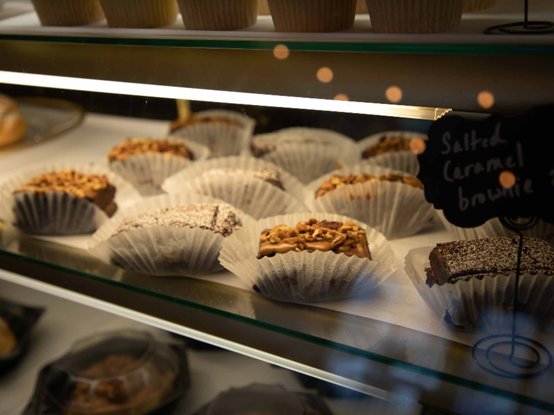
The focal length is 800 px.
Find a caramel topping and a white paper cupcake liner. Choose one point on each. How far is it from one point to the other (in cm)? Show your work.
Caramel topping: at (315, 239), depth ≈ 52.3 cm
White paper cupcake liner: at (305, 263), depth ≈ 51.0 cm
Difference in the image plane ≈ 1.6 cm
Depth difference = 52.3 − 51.0 = 1.3 cm
Straight-line distance = √(difference in the image plane² + depth difference²) = √(1.6² + 1.3²) = 2.1 cm
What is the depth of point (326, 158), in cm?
73.5
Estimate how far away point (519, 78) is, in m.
0.417
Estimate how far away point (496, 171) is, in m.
0.434
